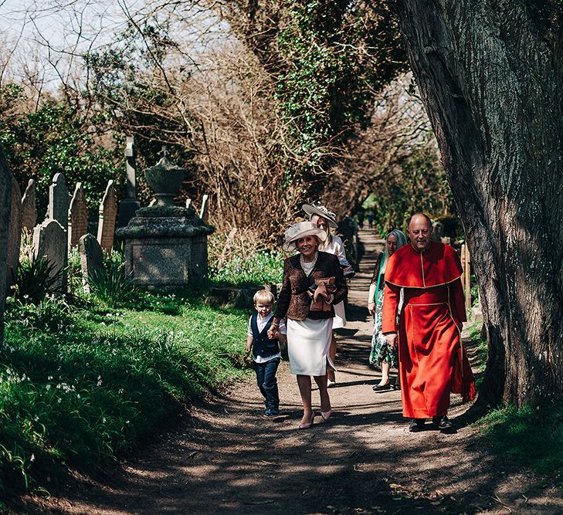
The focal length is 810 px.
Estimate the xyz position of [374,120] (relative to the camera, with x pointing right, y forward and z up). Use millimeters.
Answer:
(3093, 26875, 4562)

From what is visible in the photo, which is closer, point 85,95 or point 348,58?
point 348,58

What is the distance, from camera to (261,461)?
6.25m

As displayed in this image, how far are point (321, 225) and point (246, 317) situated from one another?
119 inches

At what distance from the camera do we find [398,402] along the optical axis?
27.1ft

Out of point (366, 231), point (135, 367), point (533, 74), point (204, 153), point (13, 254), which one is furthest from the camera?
point (366, 231)

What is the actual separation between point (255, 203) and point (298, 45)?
135 inches

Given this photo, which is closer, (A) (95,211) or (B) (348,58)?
(B) (348,58)

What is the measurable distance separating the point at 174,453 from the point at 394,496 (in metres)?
1.95

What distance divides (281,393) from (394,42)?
10045 mm

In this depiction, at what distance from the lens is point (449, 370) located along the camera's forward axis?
255 inches

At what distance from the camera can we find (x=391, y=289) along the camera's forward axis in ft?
22.4

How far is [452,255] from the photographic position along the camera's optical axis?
6.69m

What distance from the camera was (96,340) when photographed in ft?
27.0

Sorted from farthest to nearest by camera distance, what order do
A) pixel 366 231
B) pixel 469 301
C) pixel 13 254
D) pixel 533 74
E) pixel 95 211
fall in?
pixel 366 231, pixel 95 211, pixel 469 301, pixel 13 254, pixel 533 74

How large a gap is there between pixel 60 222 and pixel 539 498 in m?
11.5

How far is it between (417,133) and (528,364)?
22.9 metres

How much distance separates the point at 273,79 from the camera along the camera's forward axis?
1780 centimetres

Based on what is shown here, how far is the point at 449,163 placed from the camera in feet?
22.4

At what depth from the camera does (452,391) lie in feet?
21.8

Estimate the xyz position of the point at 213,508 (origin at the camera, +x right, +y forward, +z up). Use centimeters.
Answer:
(-43, 510, -159)

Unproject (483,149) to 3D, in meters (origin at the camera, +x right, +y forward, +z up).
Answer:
(1.61, 6.42, 0.86)

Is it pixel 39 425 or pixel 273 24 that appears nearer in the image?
pixel 39 425
